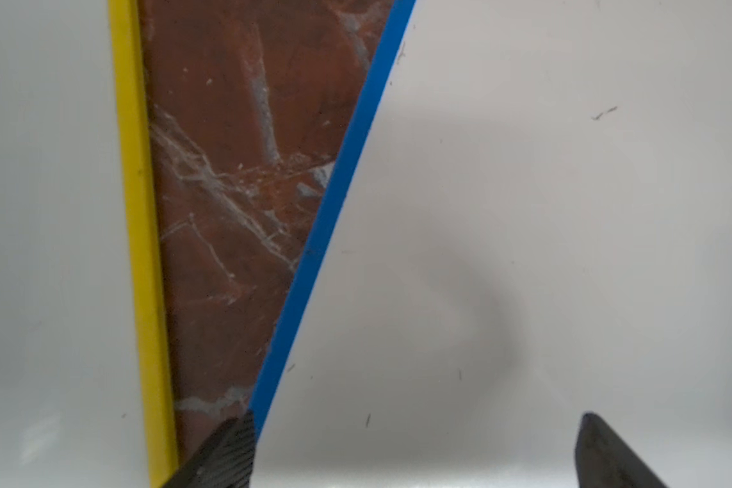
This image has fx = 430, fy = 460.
From the wrist camera, does the blue-rimmed whiteboard located at (659, 212) show up left or right of the gripper?
Right
Please estimate how far the blue-rimmed whiteboard located at (659, 212) lies ahead of the gripper tips along its pointing axis.
~4.6cm
Please report the up or down distance, in the wrist camera image, between the gripper's pointing line and the blue-rimmed whiteboard located at (659, 212).
Up 2.8cm
